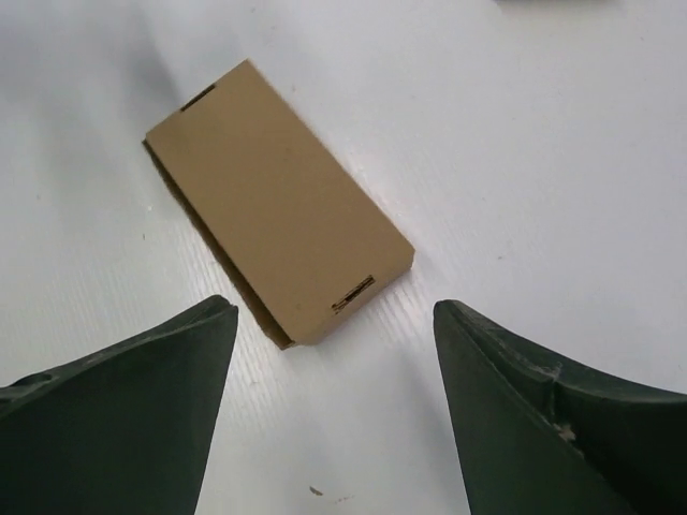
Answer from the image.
Checking: how far is the paper box at (278, 202) from my camera right now? Report lengths in centimeters. From where the picture was taken, the paper box at (278, 202) is about 26.6 centimetres away.
Checking: how far is the surface at (451, 138) from my camera right now? Report lengths in centimeters. From where the picture was taken, the surface at (451, 138) is about 32.1 centimetres away.
Checking: how far is the surface at (399, 103) from my camera right now? Report lengths in centimeters. From where the picture was taken, the surface at (399, 103) is about 33.2 centimetres away.
